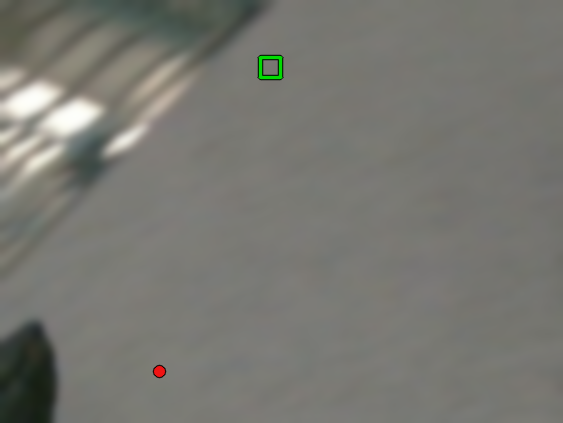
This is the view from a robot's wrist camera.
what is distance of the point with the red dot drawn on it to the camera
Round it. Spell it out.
Thirty-eight centimetres.
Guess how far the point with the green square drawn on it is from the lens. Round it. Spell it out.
Fifty-three centimetres.
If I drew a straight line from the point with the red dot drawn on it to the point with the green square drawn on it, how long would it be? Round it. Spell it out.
Twenty-three centimetres.
